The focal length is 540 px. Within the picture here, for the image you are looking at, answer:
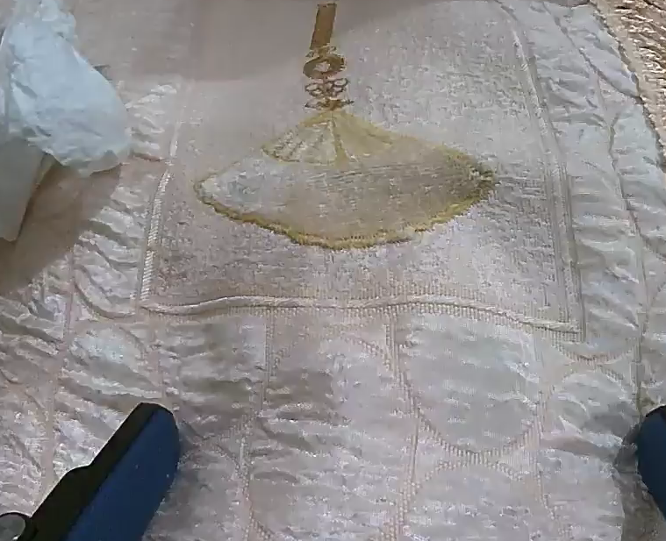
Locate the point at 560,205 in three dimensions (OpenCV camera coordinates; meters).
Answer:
(0.048, -0.014, 0.108)

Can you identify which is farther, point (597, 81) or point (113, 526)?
point (597, 81)

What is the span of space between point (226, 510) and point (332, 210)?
0.066 metres

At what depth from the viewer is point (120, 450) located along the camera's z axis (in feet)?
0.267

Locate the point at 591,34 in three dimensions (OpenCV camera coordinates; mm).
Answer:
(70, -66, 128)

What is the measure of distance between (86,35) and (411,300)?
0.169 metres

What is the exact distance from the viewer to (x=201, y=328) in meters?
0.109

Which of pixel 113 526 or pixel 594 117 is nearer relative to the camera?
pixel 113 526

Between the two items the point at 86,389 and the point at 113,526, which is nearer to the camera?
the point at 113,526

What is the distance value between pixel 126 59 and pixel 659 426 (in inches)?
7.34

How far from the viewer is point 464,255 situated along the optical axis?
4.21 inches

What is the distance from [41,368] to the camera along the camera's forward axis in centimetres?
11.0

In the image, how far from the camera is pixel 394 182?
11.8 centimetres

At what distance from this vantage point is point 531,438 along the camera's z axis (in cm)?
8.7

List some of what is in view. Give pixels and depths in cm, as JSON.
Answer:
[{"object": "bedspread", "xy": [397, 382], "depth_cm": 9.6}, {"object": "crumpled tissue", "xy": [46, 102], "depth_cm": 10.9}]

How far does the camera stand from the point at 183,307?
4.45 inches

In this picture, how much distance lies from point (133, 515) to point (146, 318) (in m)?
0.045

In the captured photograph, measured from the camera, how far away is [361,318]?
104 mm
